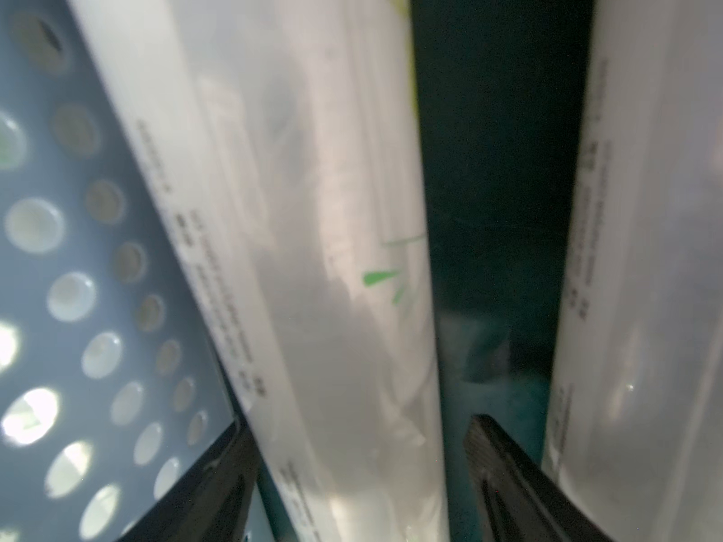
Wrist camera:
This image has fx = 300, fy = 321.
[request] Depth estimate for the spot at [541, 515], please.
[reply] 6.2 cm
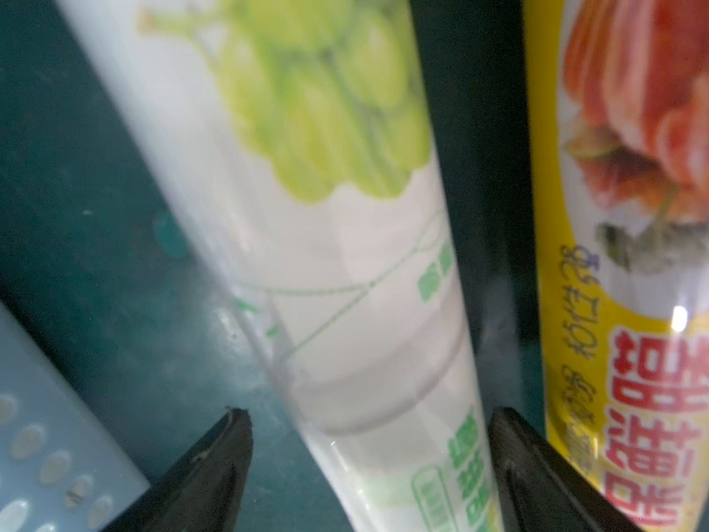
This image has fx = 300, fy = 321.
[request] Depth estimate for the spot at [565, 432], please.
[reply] 8.5 cm
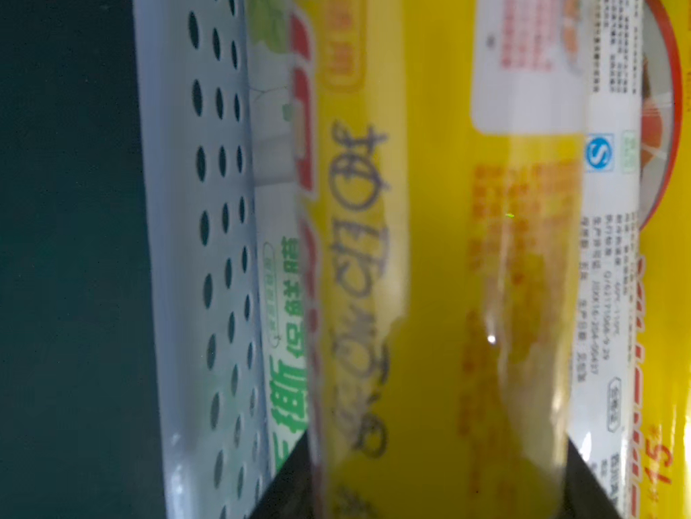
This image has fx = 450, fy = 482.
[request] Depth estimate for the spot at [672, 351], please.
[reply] 10.7 cm
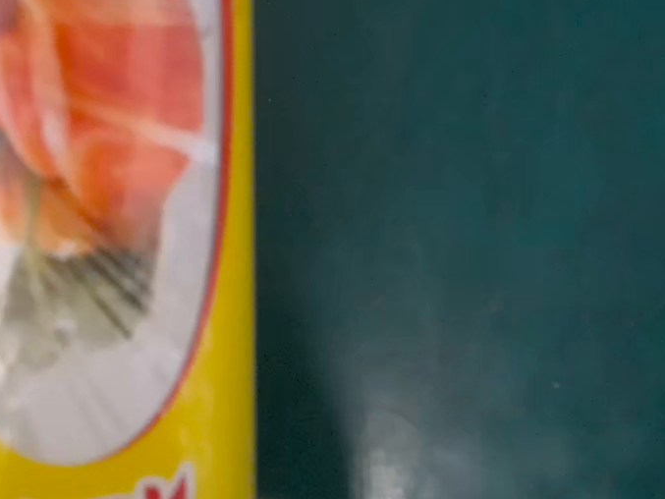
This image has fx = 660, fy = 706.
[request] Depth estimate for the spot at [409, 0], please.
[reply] 9.0 cm
